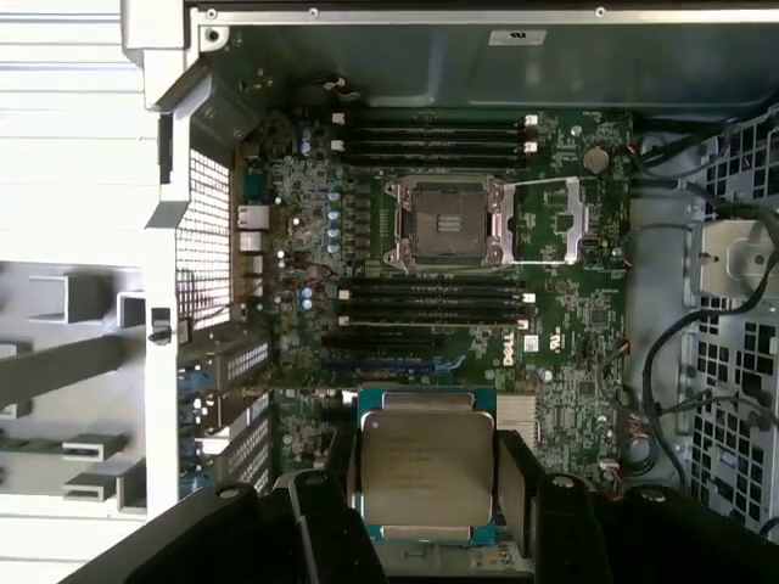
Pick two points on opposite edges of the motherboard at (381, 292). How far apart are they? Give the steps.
Actual span: about 30.1 cm
Edge pixels: (245, 289), (625, 299)
Span in the image = sqrt((625 - 245)^2 + (299 - 289)^2) = 380 px
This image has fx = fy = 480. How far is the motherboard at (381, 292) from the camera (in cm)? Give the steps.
Distance = focal length * actual span / span in the image = 480 * 30.1 / 380 = 38.0 cm
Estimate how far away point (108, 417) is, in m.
0.419
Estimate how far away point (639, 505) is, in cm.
10.9
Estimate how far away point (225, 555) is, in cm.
9.3
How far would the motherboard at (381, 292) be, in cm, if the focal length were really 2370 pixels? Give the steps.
Distance = focal length * actual span / span in the image = 2370 * 30.1 / 380 = 187.7 cm
